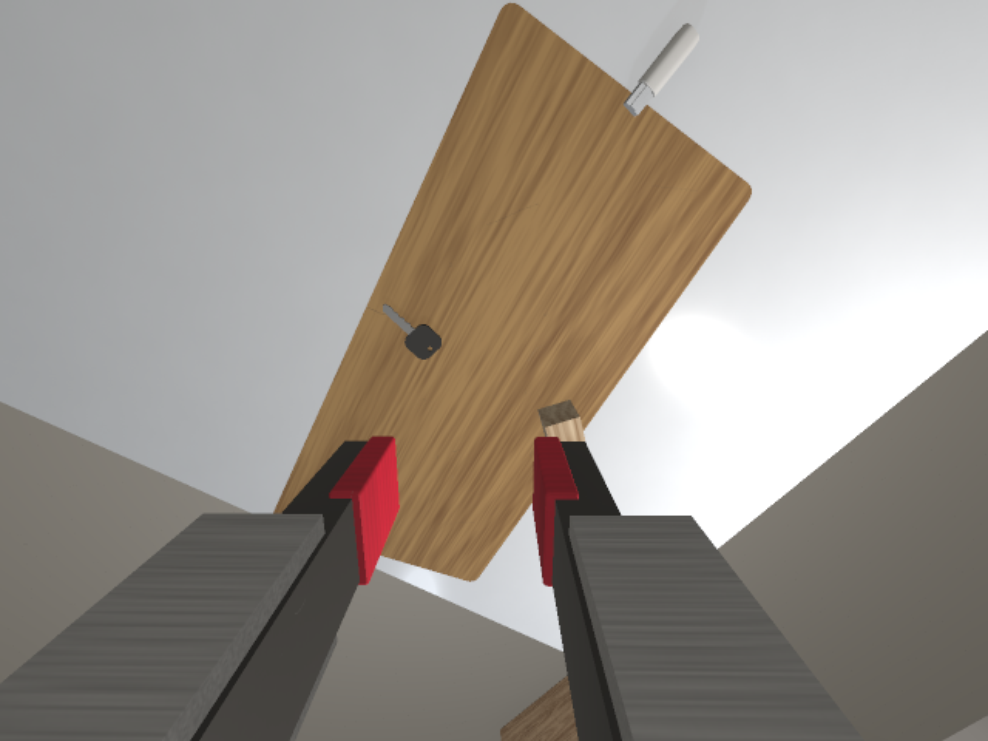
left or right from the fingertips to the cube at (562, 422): right
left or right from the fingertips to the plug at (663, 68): right
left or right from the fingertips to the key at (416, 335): left
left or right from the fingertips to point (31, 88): left
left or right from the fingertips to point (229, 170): left
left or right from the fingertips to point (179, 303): left
